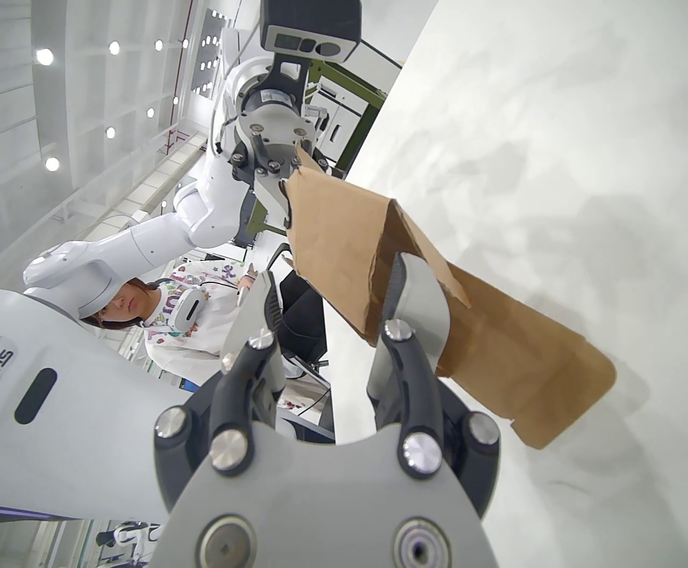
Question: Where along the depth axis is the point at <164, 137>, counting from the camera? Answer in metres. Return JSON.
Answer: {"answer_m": 5.4}

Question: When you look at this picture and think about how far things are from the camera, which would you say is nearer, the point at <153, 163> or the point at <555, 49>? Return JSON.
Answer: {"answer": "point at <555, 49>"}

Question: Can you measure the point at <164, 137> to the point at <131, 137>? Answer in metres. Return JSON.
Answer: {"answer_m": 0.8}

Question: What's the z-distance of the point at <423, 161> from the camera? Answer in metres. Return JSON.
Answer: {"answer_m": 0.4}

